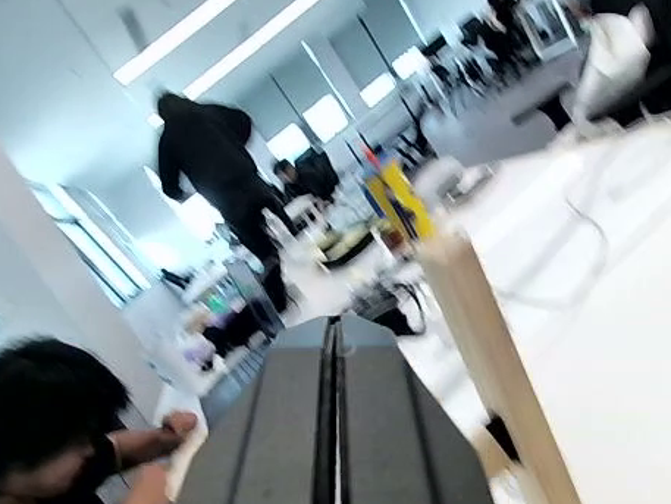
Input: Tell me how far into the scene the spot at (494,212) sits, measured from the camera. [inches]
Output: 36.2 inches
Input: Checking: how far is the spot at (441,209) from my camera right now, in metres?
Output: 1.128 metres
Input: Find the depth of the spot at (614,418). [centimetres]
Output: 35.8 centimetres
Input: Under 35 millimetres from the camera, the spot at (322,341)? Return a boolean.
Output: false
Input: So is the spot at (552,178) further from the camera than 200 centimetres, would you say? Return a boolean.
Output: false
